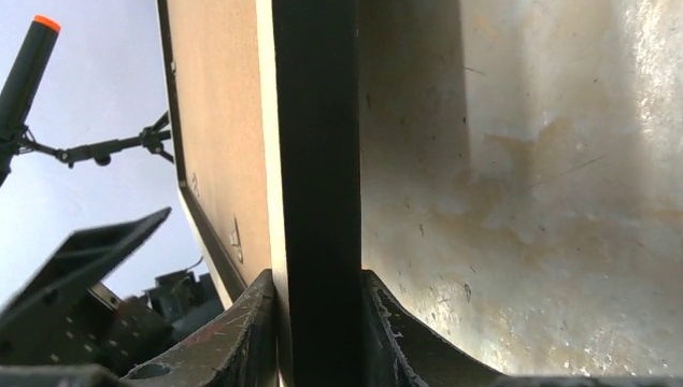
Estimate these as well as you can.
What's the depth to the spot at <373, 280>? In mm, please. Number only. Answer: 127
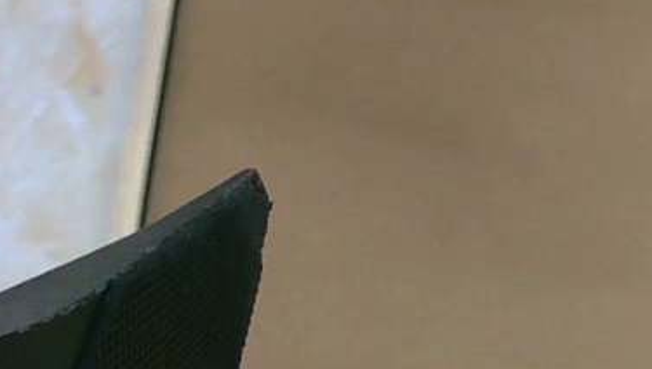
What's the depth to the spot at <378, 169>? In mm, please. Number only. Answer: 384
